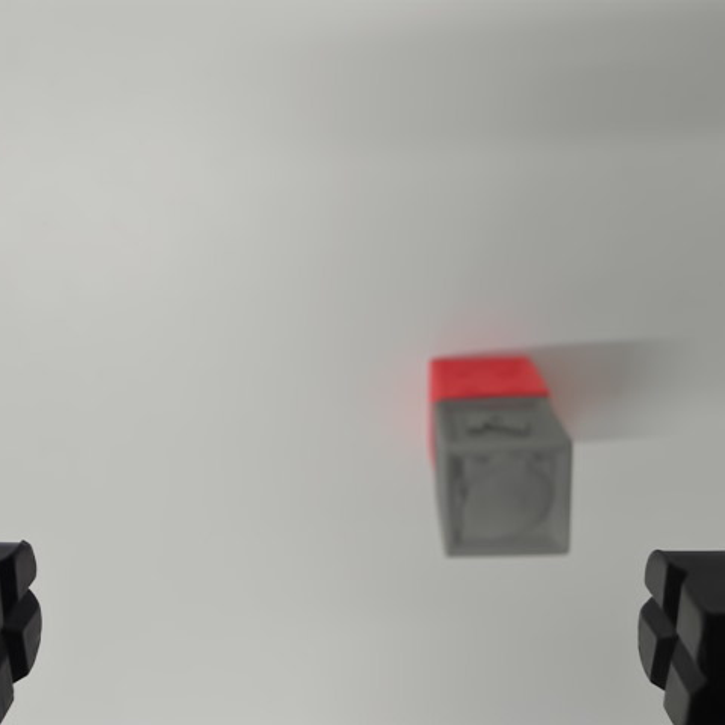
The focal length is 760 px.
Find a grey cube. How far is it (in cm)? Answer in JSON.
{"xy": [503, 449], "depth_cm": 32.1}
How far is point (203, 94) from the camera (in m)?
0.376
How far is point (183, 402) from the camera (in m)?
0.428
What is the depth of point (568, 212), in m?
0.391
